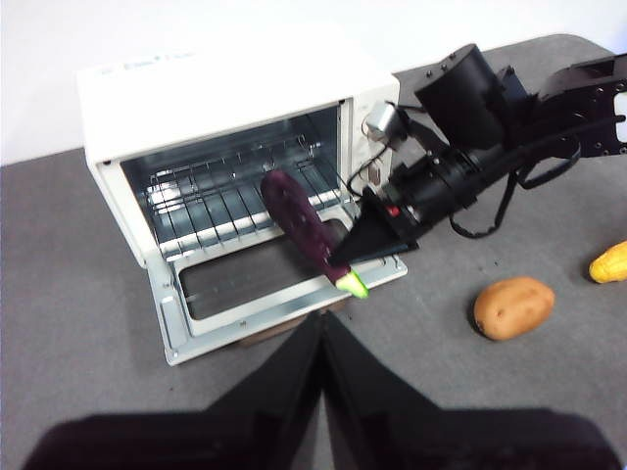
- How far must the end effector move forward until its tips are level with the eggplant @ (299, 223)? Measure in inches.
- 14.7 in
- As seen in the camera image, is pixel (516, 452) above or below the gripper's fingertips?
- below
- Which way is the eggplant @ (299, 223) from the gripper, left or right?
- left
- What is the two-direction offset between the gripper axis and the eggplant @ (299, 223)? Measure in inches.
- 1.0 in left, 3.7 in down
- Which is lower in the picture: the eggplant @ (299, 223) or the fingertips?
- the fingertips
